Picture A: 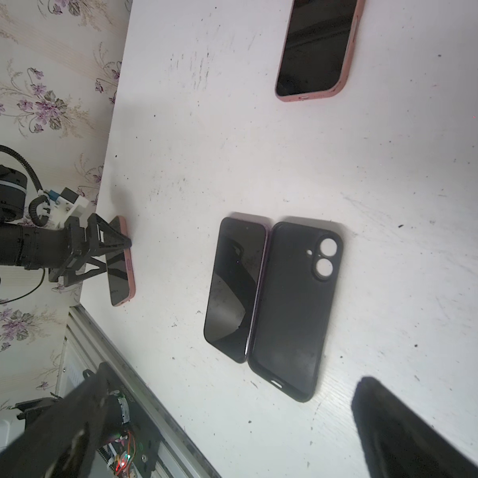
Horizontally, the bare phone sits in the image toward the right.
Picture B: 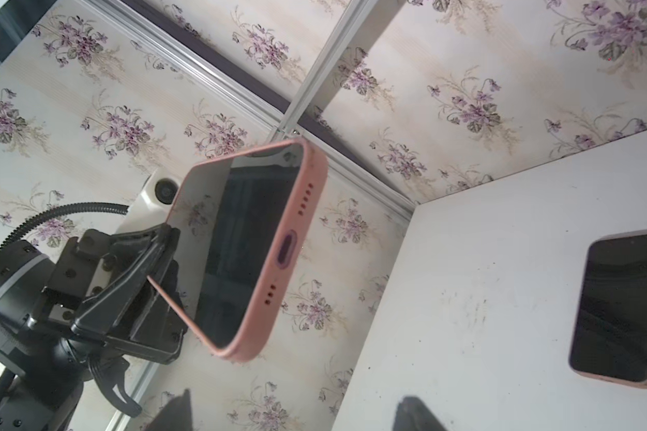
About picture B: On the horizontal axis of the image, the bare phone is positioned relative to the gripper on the right.
